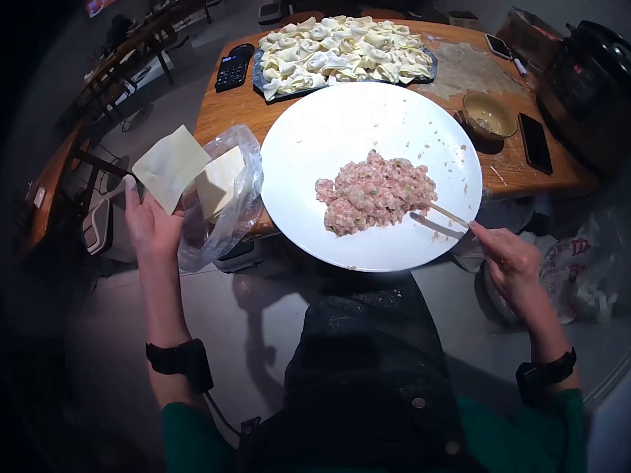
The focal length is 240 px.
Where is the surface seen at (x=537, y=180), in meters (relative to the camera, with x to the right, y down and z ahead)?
(0.435, -0.122, 0.324)

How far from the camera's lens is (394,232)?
0.319 meters

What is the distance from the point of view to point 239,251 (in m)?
0.686

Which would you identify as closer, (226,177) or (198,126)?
(226,177)

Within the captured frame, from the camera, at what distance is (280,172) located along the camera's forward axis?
1.177ft

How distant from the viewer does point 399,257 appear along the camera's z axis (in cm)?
29.7

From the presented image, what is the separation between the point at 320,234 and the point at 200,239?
0.203 meters

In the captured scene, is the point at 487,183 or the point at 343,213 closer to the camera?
the point at 343,213

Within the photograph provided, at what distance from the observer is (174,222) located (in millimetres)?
264

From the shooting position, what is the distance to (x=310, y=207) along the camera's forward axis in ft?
1.130

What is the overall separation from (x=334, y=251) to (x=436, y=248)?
13.7 centimetres

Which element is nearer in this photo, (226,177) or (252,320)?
(226,177)

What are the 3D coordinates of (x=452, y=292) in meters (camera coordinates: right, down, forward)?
(0.616, 0.256, 0.958)

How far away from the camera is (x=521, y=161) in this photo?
1.117 ft

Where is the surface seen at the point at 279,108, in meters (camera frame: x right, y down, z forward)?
(-0.081, -0.254, 0.434)

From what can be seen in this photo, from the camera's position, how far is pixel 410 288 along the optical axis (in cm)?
43.4

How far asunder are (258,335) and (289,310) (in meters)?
0.203

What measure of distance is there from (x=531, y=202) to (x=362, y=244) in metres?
0.759

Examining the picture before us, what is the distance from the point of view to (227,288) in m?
1.089

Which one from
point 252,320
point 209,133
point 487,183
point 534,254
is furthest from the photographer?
point 252,320

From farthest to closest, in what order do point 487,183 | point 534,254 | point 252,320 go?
point 252,320 > point 487,183 > point 534,254

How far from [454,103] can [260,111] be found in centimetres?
40.2

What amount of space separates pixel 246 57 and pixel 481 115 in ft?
1.842
